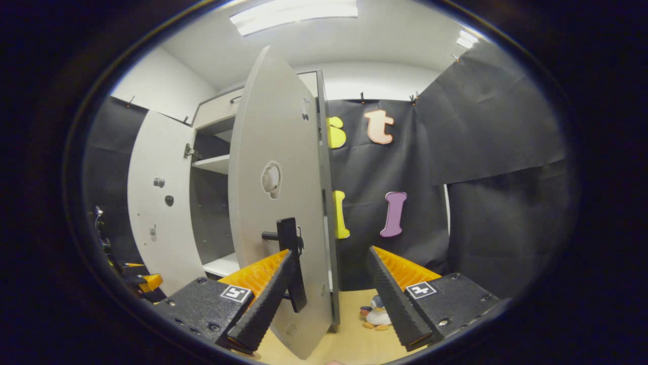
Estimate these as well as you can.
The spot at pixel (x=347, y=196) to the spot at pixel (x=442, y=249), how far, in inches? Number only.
28.5
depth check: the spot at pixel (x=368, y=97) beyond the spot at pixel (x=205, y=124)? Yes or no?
yes
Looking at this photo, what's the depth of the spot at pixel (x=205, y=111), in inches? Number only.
18.2
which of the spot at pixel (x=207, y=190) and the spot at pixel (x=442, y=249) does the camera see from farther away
spot at pixel (x=442, y=249)
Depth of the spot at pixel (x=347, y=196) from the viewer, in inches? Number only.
34.5
